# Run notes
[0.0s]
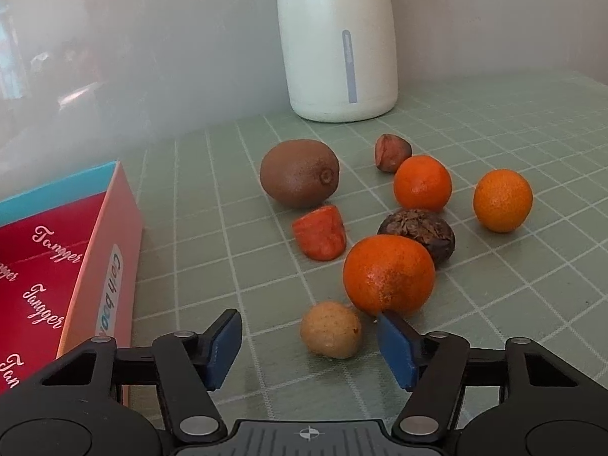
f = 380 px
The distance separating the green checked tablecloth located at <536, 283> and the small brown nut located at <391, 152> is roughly 143 millimeters.
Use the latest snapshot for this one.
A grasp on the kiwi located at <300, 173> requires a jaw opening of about 55 millimeters.
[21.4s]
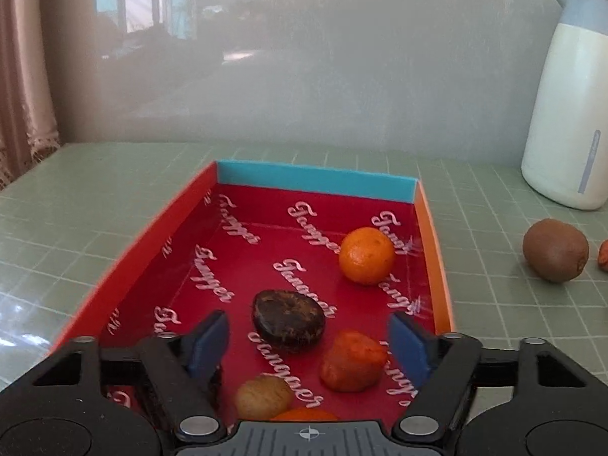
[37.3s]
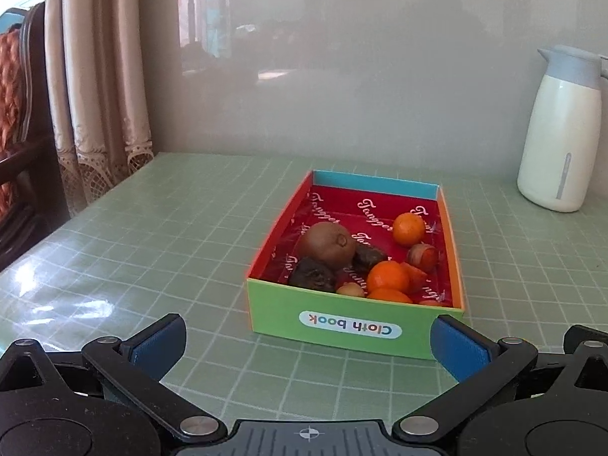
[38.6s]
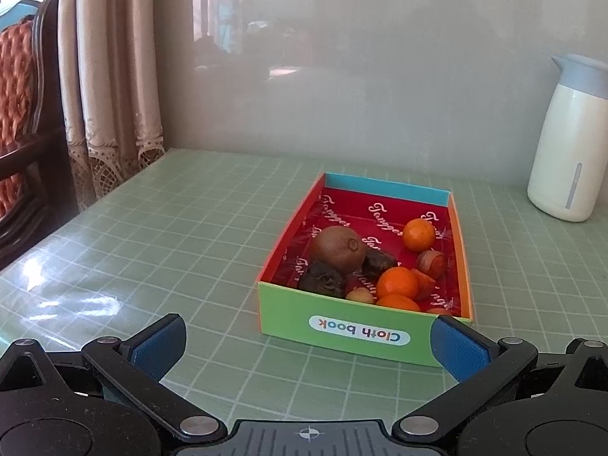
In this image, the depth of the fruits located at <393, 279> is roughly 315 millimeters.
